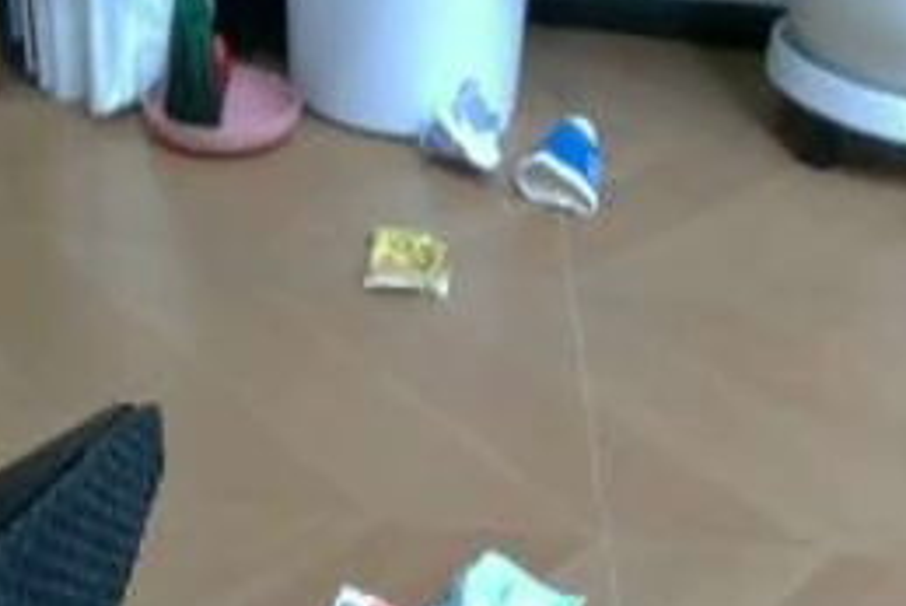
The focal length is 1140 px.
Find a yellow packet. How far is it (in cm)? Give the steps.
Pixel: (411, 260)
Endpoints: (367, 256), (450, 268)
Span in the image = sqrt((450 - 367)**2 + (268 - 256)**2) = 84 px
Actual span ~ 9.5 cm
Depth = focal length * actual span / span in the image = 1140 * 9.5 / 84 = 128.9 cm
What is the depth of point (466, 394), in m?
1.132
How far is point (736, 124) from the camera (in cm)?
177.8
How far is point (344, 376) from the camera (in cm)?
112.9
